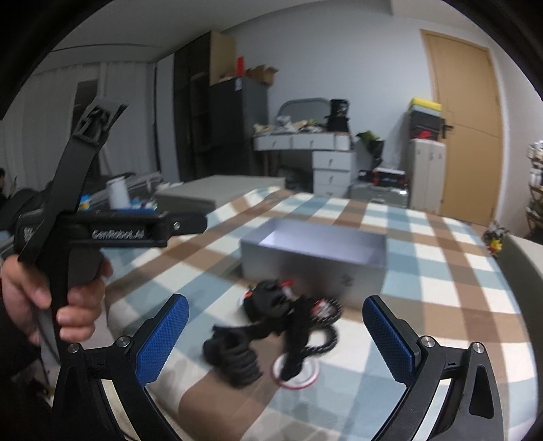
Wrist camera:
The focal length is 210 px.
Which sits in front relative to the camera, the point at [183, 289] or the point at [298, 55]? The point at [183, 289].
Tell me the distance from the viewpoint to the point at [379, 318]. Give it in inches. 3.5 inches.
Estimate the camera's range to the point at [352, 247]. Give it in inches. 12.0 inches.
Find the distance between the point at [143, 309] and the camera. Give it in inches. 8.9 inches.
